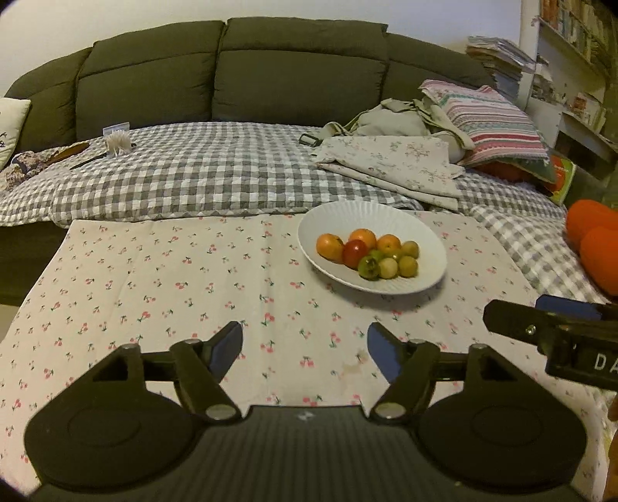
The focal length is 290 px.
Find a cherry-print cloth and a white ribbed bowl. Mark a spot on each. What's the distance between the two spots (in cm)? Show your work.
Cherry-print cloth: pixel (174, 278), depth: about 36.1 cm
White ribbed bowl: pixel (425, 236), depth: about 42.0 cm
Gap across the image: about 36.9 cm
Depth gap = 42.0 - 36.1 = 5.9 cm
Total distance = sqrt(gap across the image^2 + depth gap^2) = sqrt(36.9^2 + 5.9^2) = 37.4 cm
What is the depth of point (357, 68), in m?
0.815
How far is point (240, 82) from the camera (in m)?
0.826
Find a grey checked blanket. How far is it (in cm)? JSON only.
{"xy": [193, 174], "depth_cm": 48.4}
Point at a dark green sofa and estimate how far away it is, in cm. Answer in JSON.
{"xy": [232, 77], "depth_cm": 82.2}
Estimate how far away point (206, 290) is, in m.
0.349
